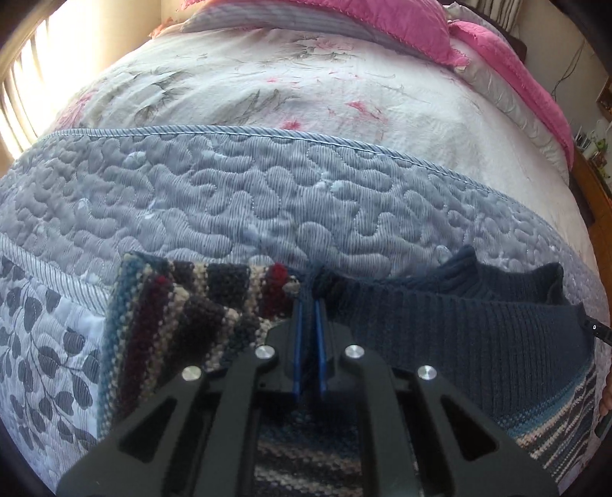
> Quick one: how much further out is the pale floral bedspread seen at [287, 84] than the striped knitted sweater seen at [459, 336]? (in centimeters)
9.3 cm
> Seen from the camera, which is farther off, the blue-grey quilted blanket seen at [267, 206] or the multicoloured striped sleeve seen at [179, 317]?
the blue-grey quilted blanket
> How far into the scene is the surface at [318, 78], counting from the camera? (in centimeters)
21.6 cm
